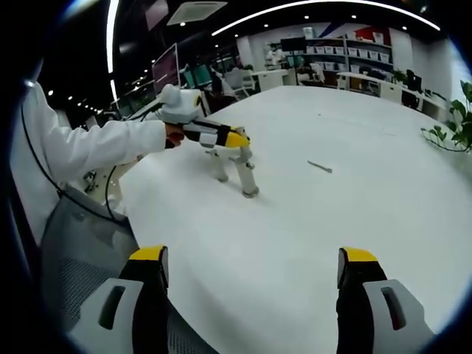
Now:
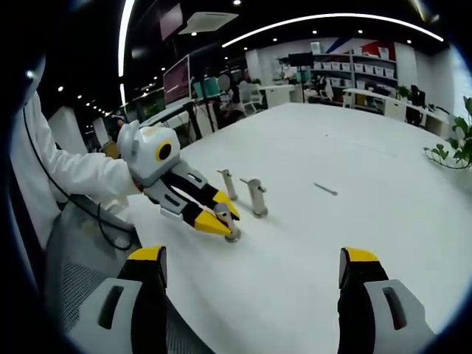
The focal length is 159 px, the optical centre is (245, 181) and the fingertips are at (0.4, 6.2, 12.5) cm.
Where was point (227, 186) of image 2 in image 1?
[216, 166]
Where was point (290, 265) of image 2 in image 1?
[284, 247]
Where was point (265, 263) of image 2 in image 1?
[257, 244]
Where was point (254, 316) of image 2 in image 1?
[247, 302]
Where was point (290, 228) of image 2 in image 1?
[283, 207]
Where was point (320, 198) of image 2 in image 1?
[313, 176]
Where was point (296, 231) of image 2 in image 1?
[288, 210]
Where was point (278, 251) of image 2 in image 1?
[270, 232]
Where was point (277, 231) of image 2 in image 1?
[269, 211]
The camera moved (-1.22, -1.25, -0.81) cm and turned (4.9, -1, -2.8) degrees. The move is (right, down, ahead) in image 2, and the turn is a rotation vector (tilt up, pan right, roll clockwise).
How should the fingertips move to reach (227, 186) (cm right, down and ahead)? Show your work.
In image 1: (216, 166)
Lens distortion: small
Without the rotation = (216, 166) rotated by (-4.9, 1, 2.8) degrees = (219, 178)
Parallax in x = 219 − 227 = -8 px, too small to triangulate
Estimated depth ≈ 28.3 cm
Right of the camera = (x − centre x) × depth ÷ focal length = (227 − 245) × 28.3 ÷ 159 = -3.2 cm
Down from the camera = (y − centre y) × depth ÷ focal length = (186 − 181) × 28.3 ÷ 159 = 0.9 cm
Offset = (right, down, depth) − fingertips = (-3.2, 0.9, 28.3) − (0.4, 6.2, 12.5) = (-3.6, -5.3, 15.8) cm
If I closed now, would that point be between the fingertips? no
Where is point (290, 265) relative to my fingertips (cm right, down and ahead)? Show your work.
In image 1: (284, 247)
Lens distortion: too large to triangulate
Estimated depth ≈ 17.6 cm
Right of the camera ≈ 5.8 cm
Down from the camera ≈ 10.7 cm
Offset = (right, down, depth) − fingertips = (5.8, 10.7, 17.6) − (0.4, 6.2, 12.5) = (5.4, 4.5, 5.1) cm
If I closed now, would that point be between the fingertips? no
